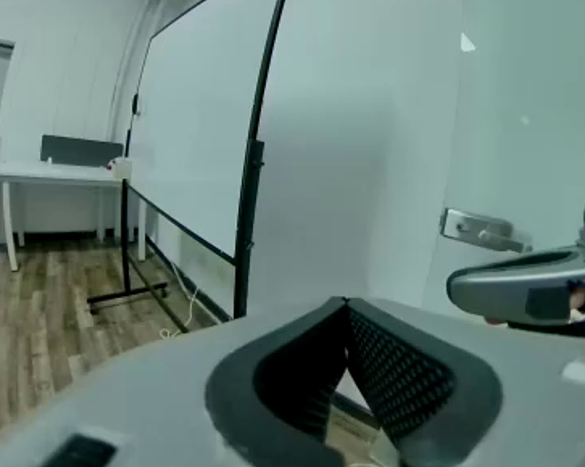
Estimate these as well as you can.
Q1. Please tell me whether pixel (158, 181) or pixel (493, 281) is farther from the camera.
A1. My answer is pixel (158, 181).

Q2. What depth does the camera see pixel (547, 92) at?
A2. 36.3 centimetres.

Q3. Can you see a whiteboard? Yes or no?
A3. Yes.

